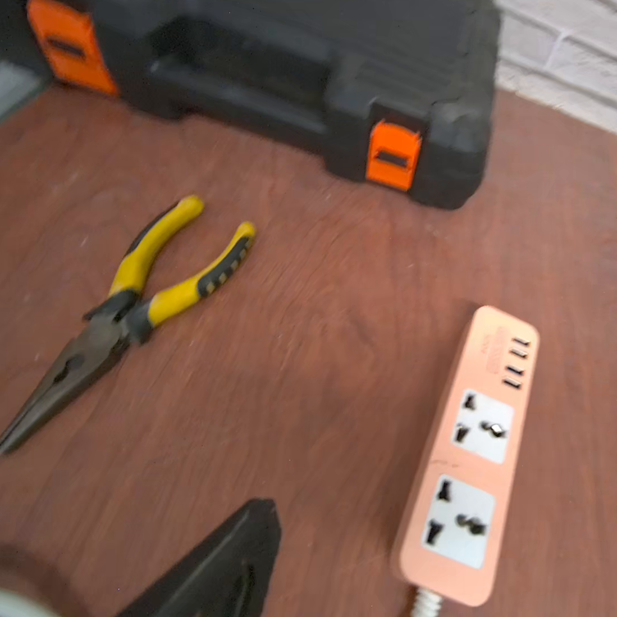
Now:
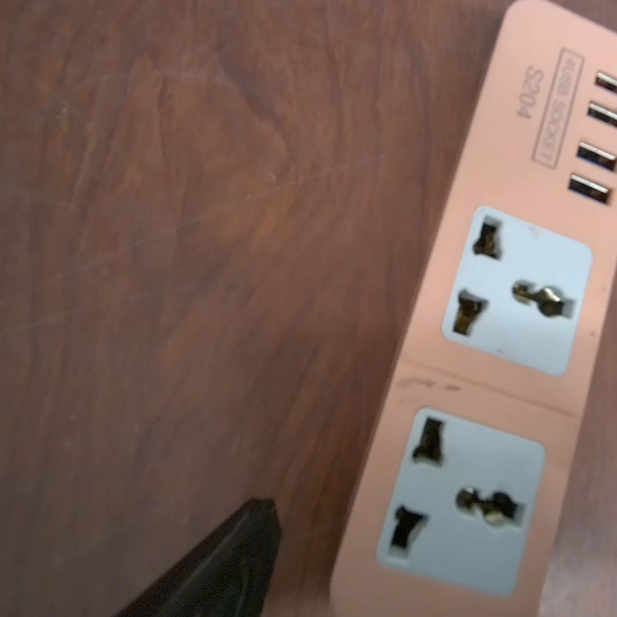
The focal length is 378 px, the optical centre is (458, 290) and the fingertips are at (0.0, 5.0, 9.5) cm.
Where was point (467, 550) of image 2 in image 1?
[462, 545]
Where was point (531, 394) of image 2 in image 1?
[489, 472]
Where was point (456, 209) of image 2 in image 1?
[456, 388]
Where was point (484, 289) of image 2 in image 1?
[468, 423]
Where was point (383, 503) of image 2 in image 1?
[423, 518]
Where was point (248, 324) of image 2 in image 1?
[351, 439]
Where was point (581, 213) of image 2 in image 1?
[508, 393]
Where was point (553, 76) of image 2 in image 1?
[495, 337]
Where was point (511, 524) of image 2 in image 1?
[481, 534]
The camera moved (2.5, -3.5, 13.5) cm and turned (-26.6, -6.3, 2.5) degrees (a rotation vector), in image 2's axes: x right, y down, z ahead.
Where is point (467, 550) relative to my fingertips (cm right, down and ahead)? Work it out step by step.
In image 1: (462, 545)
Lens distortion: small
With the camera's turn undone = (462, 545) rotated by (26.6, 6.3, -2.5) degrees = (506, 339)
Parallax in y = 339 - 550 = -211 px
Pixels from centre = 339 - 290 = 49 px
Depth = (focal length * move down - pixels from centre * move ahead) / parallax = (378 * (-3.5) - 49 * 13.5) / (-211) = (-1323 - 661.5) / (-211) = -1984.5 / (-211) = 9.4 cm
Right of the camera: about 0.2 cm
Down from the camera: about 6.0 cm
From the fingertips = (right, down, depth) - fingertips = (0.2, 6.0, 9.4) - (0.0, 5.0, 9.5) = (0.2, 1.0, -0.1) cm
Is that point where the fingertips would close? yes
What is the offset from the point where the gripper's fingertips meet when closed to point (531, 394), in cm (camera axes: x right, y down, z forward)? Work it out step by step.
In image 1: (489, 472)
Lens distortion: small, but non-square pixels can throw off triangulation
Depth: about 9.5 cm
Right of the camera: about 1.8 cm
Down from the camera: about 2.4 cm
From the fingertips = (right, down, depth) - fingertips = (1.8, 2.4, 9.5) - (0.0, 5.0, 9.5) = (1.8, -2.6, 0.0) cm
Is that point where the fingertips would close? no
